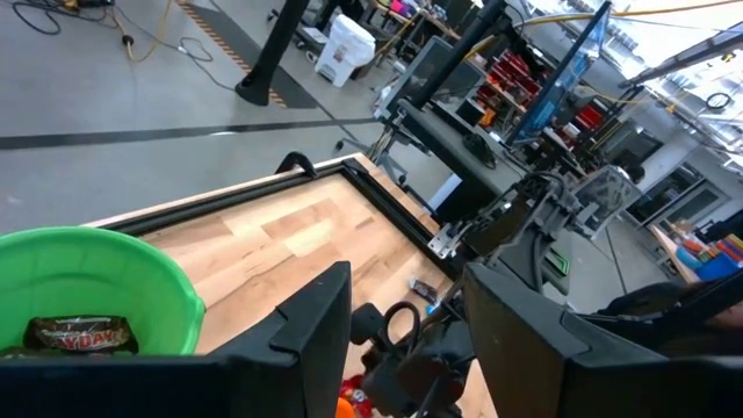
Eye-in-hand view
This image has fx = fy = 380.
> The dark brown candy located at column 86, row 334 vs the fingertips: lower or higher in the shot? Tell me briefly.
The dark brown candy located at column 86, row 334 is lower in the shot.
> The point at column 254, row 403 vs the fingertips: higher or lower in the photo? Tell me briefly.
In the photo, the point at column 254, row 403 appears lower than the fingertips.
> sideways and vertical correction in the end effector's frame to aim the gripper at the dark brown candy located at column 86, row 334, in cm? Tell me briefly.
Shift 27.5 centimeters to the left and 16.7 centimeters down.
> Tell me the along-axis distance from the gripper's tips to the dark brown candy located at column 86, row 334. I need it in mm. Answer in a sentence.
The forward offset of the dark brown candy located at column 86, row 334 from the gripper's fingertips along the approach axis is 185 millimeters.
